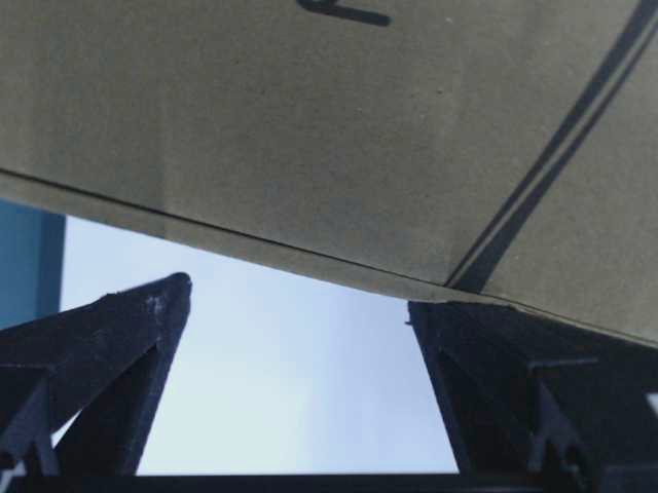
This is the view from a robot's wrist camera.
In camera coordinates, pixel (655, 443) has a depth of 74 mm.
